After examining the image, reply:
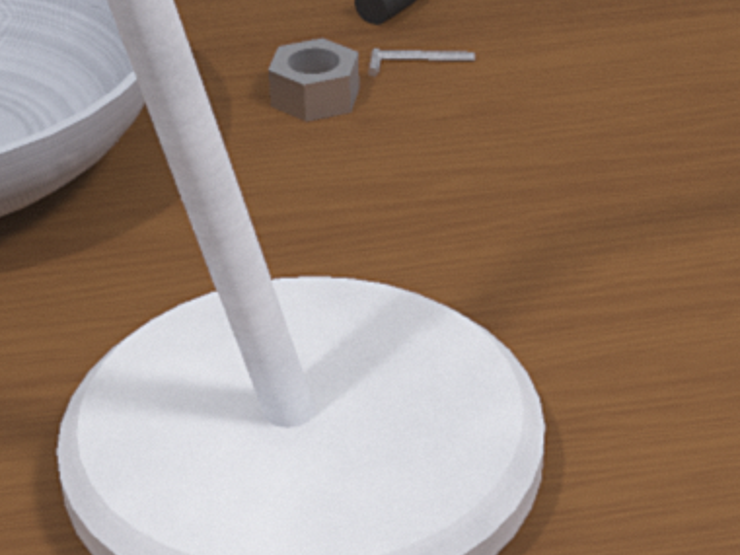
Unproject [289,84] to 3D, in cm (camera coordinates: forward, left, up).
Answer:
(55.4, 2.5, 6.0)

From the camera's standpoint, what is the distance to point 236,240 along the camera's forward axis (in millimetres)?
379

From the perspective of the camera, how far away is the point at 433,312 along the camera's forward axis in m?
0.448

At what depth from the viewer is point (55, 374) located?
46.0 centimetres

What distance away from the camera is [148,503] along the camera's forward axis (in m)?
0.395

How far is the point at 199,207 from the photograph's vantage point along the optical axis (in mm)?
373

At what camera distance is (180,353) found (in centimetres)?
43.7

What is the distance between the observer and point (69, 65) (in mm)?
565

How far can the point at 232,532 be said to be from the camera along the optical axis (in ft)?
1.268

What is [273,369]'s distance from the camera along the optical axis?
0.402m
